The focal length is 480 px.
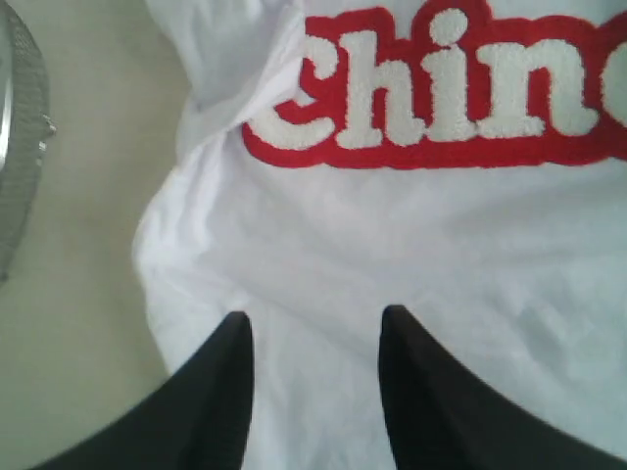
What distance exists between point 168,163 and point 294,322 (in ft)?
0.445

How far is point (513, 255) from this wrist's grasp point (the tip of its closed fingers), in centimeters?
13.2

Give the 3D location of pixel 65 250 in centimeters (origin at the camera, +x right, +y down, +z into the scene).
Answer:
(-17.8, 2.6, 35.2)

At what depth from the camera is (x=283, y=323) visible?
0.264 m

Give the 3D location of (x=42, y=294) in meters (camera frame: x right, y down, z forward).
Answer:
(-0.198, 0.059, 0.358)

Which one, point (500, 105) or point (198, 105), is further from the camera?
point (198, 105)

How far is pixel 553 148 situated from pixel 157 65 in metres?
0.249

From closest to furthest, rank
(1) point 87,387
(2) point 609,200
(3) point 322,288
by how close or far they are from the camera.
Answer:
(2) point 609,200 < (3) point 322,288 < (1) point 87,387

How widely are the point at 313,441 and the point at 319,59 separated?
201mm

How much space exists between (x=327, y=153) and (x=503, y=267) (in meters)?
0.105

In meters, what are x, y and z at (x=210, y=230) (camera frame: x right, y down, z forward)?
(-0.062, 0.010, 0.293)

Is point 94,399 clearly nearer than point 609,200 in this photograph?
No

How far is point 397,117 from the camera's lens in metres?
0.244

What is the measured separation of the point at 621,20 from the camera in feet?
0.665

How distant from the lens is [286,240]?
268 millimetres

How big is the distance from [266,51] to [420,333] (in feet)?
0.639

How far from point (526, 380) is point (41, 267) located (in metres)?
0.331

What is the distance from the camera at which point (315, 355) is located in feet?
0.827

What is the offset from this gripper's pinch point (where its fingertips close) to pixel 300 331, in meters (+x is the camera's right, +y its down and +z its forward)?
(-0.006, 0.031, 0.138)

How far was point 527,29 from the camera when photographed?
216mm

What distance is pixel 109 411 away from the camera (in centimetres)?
31.9

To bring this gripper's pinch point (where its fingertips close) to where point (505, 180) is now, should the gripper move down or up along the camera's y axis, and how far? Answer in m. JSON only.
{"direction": "up", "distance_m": 0.047}

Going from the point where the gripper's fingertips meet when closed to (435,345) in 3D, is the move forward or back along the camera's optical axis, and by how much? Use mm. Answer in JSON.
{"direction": "back", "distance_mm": 24}

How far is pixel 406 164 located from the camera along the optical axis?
0.790 ft

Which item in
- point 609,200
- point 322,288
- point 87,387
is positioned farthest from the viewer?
point 87,387

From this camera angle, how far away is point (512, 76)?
0.217 meters
